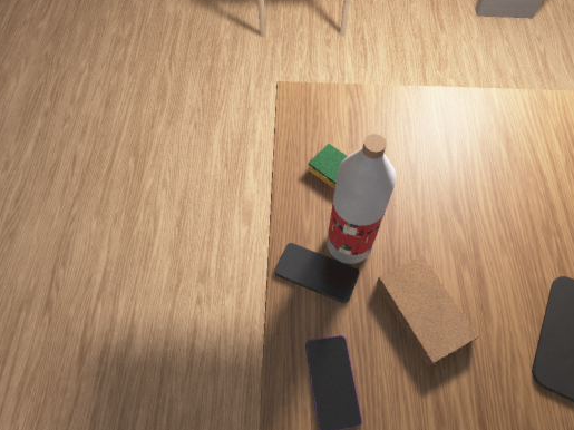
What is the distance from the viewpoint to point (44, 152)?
6.242 feet

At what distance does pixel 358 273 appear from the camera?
85.4 centimetres

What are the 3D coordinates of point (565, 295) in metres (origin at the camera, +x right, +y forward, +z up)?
(0.512, 0.826, -0.148)

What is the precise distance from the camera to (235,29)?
2.246 meters

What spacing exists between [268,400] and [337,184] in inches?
14.53

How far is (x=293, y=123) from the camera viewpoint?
1038 millimetres

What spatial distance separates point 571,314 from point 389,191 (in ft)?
1.452

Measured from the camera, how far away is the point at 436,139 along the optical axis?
101.4 centimetres

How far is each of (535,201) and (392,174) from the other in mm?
445

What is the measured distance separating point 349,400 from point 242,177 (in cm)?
121.1

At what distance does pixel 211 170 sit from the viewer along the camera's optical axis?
6.084 feet

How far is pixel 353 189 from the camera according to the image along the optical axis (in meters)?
0.667

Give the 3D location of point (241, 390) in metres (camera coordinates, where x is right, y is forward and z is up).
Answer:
(-0.142, 1.454, -0.547)

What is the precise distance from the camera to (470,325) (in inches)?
30.67

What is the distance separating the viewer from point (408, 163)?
38.74 inches

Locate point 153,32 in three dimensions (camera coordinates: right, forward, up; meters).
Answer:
(-0.622, 2.233, 0.850)

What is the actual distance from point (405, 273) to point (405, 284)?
0.021 metres
